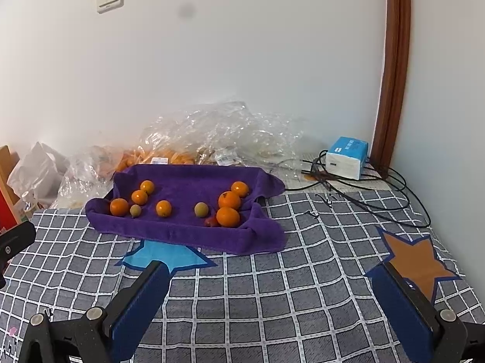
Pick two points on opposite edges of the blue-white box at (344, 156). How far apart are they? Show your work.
Real span ≈ 9.6 cm
Opposite edges: (327, 152), (365, 162)
Span in the image = √((365 - 327)² + (162 - 152)²) = 39 px
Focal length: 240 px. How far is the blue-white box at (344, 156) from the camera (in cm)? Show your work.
Depth = focal length × real span / span in the image = 240 × 9.6 / 39 = 59.1 cm
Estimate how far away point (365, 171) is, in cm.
61.3
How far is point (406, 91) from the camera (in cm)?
54.9
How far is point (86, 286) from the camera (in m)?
0.28
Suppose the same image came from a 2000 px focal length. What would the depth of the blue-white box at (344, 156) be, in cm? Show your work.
Depth = focal length × real span / span in the image = 2000 × 9.6 / 39 = 492.3 cm
